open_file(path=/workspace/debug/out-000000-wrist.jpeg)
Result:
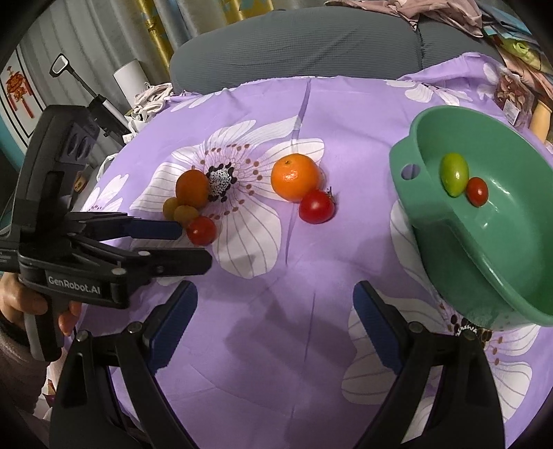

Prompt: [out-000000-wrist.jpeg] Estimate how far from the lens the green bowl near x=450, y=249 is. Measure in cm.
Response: 8.3

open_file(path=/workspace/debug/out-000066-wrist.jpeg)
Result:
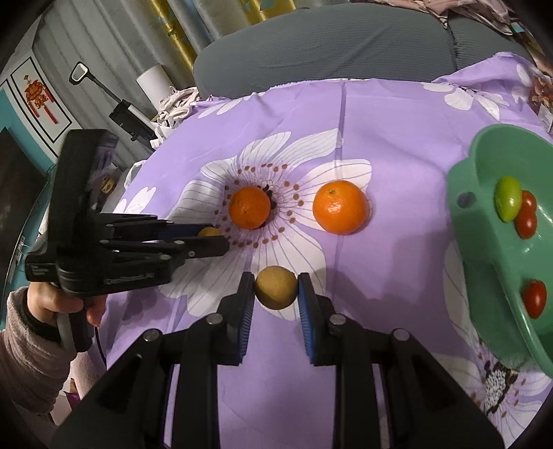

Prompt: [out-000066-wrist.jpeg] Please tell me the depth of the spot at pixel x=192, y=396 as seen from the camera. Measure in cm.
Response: 4.1

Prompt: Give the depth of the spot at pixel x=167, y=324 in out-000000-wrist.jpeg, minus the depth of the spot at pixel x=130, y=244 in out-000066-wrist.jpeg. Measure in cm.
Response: -5.2

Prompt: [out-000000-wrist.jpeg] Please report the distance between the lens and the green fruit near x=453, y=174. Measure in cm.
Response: 14.9

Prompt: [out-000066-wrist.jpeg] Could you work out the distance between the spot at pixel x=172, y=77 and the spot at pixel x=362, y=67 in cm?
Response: 111.5

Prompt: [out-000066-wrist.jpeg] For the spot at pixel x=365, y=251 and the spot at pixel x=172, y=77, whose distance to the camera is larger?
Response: spot at pixel x=172, y=77

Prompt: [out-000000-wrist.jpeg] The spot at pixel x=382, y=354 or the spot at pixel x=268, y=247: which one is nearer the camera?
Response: spot at pixel x=382, y=354

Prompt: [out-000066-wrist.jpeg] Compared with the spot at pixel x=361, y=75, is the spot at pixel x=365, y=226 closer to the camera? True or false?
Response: true

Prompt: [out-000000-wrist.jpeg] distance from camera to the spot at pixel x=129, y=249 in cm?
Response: 19.4

